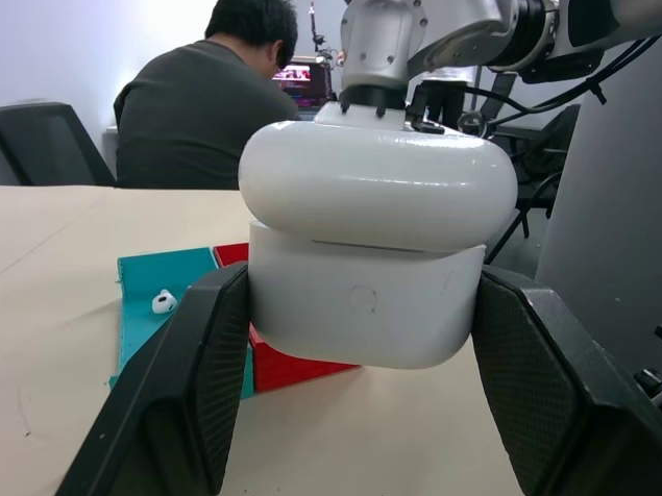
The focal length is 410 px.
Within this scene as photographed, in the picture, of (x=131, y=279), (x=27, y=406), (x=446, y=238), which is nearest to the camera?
(x=446, y=238)

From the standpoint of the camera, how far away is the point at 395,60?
0.28 metres

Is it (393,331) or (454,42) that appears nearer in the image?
(393,331)

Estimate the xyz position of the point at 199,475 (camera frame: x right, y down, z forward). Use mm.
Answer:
(-21, 37, 66)

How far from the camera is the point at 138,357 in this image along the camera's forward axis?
65mm

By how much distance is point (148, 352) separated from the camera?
6.5 cm

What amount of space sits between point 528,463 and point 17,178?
3.852ft

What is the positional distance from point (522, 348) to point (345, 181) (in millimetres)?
42

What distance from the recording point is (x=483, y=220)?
2.99 inches

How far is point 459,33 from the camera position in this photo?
27.7cm

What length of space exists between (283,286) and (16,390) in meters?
0.29

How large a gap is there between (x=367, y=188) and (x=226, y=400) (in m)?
0.05

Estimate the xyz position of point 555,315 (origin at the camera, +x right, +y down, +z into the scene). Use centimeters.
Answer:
(3.8, 1.1, 6.9)

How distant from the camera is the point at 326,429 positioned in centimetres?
25.8

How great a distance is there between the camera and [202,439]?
0.06m

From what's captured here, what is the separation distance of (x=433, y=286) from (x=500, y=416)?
28 mm

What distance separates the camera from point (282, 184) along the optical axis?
77 millimetres

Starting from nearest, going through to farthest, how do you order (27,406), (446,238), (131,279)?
(446,238) → (27,406) → (131,279)

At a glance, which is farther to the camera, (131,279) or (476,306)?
(131,279)

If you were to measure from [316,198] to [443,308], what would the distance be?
0.115ft

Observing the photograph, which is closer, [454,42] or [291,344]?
[291,344]

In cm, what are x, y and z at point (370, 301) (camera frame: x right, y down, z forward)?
(0.8, 1.1, 8.5)

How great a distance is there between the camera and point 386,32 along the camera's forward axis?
0.905 ft
